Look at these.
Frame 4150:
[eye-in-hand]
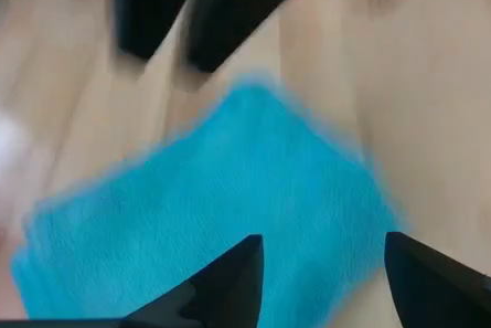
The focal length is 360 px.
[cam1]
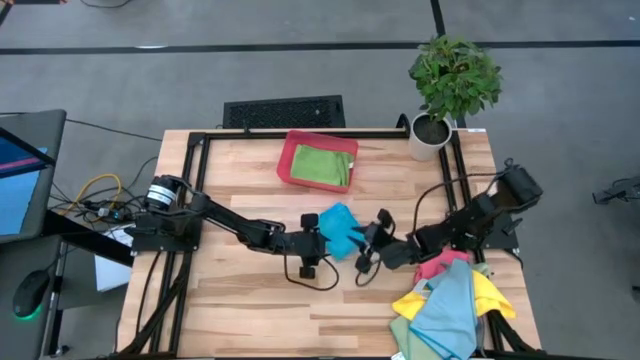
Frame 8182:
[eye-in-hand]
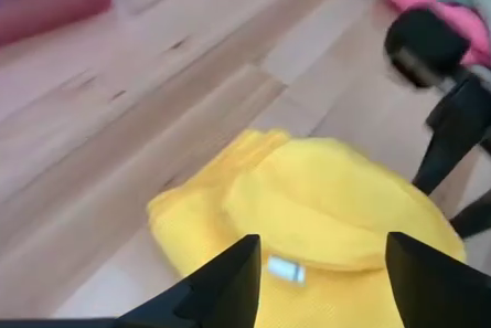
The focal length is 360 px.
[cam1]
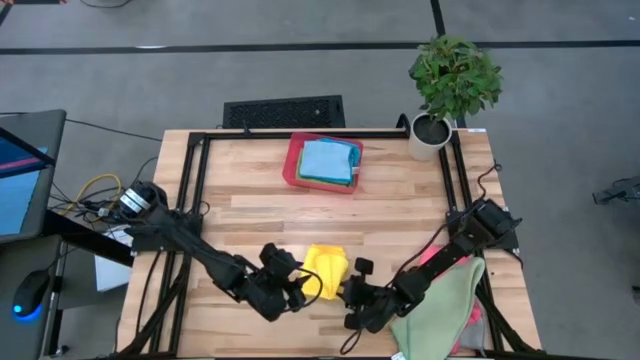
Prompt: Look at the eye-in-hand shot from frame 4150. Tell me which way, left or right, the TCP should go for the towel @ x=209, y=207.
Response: left

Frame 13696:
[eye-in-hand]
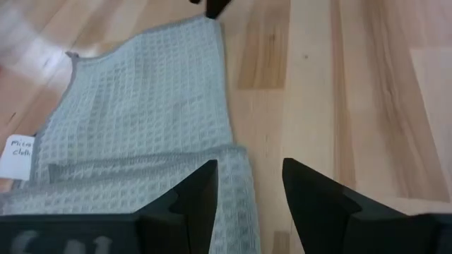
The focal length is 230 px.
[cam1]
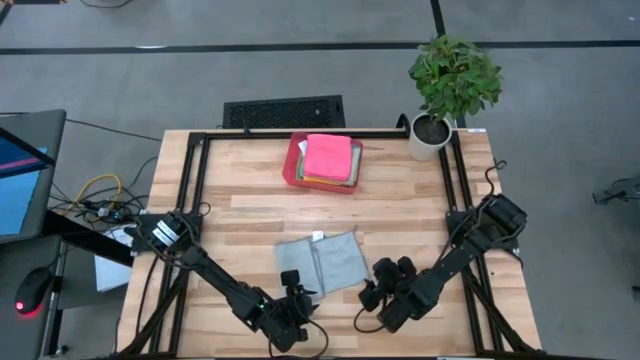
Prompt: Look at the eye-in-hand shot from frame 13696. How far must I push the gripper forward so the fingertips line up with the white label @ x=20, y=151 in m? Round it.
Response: 0.08 meters

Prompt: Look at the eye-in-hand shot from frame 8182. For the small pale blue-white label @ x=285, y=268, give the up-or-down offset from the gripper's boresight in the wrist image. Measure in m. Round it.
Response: 0.06 meters down

